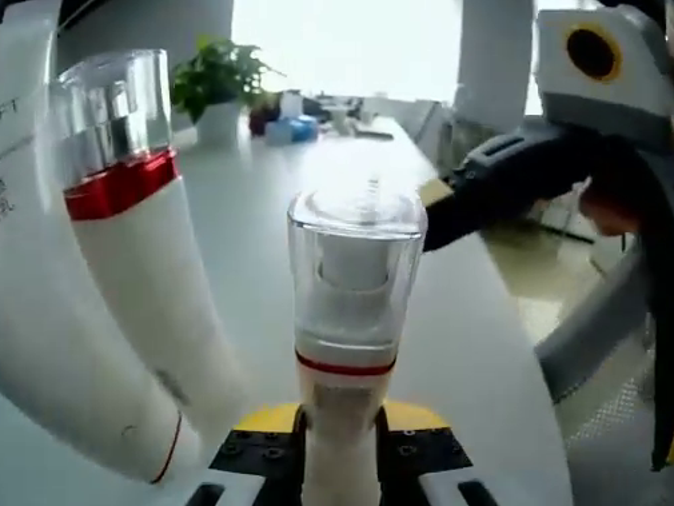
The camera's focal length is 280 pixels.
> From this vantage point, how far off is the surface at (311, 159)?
About 55.4 centimeters
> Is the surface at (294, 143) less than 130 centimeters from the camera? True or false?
True
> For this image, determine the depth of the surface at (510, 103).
About 167.6 centimeters
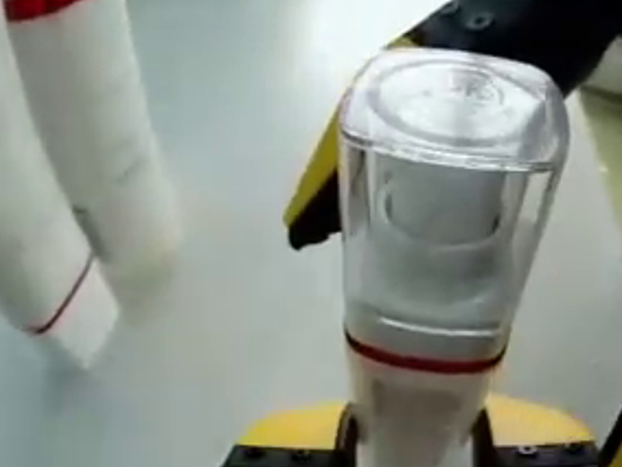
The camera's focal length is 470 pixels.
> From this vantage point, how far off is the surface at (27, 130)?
About 12.0 centimeters
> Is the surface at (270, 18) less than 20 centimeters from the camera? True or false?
False
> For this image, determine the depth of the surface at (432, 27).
About 10.5 centimeters
